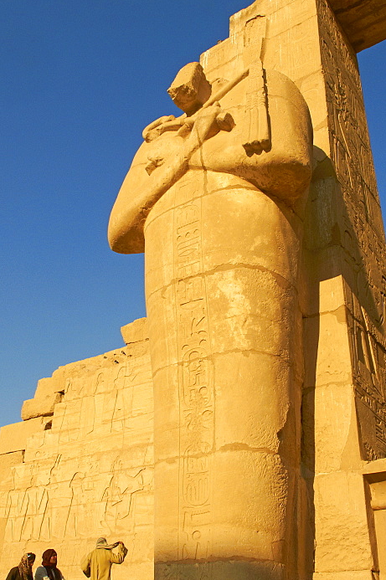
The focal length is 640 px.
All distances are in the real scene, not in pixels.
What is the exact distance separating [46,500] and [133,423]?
1530 mm

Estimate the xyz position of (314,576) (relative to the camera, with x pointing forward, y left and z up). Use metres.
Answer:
(3.27, -0.63, -1.50)

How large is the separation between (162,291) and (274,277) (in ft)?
2.25

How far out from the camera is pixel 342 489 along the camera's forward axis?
343cm

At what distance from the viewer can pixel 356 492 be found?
3378 mm

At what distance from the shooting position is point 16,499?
803 cm

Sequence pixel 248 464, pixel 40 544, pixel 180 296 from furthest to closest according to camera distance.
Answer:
pixel 40 544, pixel 180 296, pixel 248 464

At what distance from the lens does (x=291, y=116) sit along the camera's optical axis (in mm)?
3785

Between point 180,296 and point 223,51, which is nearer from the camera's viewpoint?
point 180,296

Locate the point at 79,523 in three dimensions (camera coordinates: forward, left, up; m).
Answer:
(7.06, 1.25, -2.58)

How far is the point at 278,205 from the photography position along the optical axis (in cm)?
377

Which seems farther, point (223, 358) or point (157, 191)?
point (157, 191)

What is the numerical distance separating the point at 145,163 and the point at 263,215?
103 cm

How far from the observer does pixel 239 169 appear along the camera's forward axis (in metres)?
3.72

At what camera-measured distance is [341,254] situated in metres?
4.20

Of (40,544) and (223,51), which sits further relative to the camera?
(40,544)

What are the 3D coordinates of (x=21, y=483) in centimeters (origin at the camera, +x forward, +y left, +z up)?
(808, 215, -243)

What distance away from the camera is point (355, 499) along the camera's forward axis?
11.0 ft

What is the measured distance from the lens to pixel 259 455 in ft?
10.2

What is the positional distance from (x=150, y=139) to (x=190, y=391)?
6.00 feet

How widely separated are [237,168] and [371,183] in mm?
2268

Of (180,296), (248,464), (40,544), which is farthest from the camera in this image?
(40,544)

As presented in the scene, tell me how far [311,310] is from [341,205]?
949 mm
